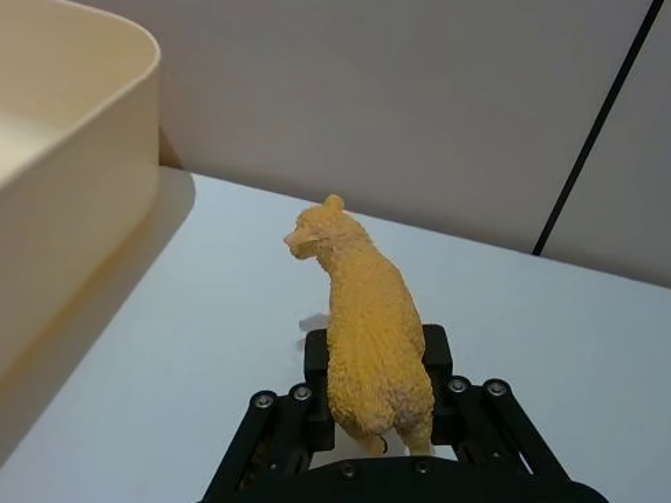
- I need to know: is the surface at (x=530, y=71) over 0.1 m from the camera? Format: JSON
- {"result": true}
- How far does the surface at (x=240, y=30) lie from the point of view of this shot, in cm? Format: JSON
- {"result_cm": 27.0}
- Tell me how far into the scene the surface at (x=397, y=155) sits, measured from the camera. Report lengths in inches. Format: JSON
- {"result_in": 11.6}
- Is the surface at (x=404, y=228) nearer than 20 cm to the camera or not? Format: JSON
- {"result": false}
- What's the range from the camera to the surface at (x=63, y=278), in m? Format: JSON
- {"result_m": 0.205}
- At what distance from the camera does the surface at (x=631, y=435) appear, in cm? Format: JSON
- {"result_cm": 22.7}
